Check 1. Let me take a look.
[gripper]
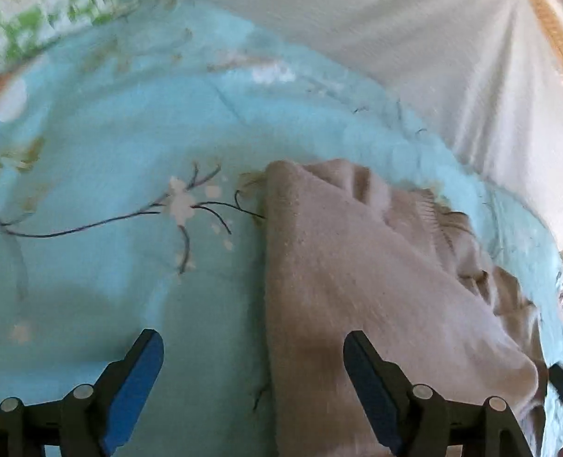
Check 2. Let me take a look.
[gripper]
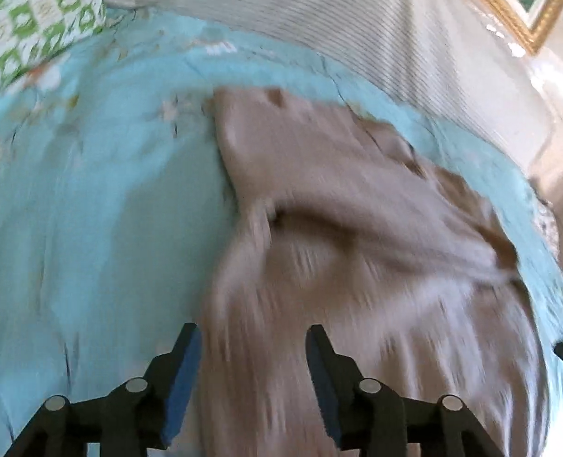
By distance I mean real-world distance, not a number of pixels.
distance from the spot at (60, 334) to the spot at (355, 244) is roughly 22cm
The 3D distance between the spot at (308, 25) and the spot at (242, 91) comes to 27cm.
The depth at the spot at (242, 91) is 29cm.
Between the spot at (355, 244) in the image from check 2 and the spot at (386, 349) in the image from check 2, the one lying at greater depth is the spot at (355, 244) in the image from check 2.
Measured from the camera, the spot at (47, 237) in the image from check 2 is 14cm away.
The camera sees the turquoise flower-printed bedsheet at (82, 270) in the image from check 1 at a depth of 11cm.
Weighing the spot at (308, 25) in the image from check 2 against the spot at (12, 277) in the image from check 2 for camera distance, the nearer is the spot at (12, 277) in the image from check 2.
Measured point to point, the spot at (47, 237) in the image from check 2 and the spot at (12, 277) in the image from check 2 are 4cm apart.
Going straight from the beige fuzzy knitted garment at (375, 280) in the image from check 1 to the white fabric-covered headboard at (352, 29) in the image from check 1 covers 33cm.
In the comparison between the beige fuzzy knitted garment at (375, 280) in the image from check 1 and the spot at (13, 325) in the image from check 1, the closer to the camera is the spot at (13, 325) in the image from check 1.
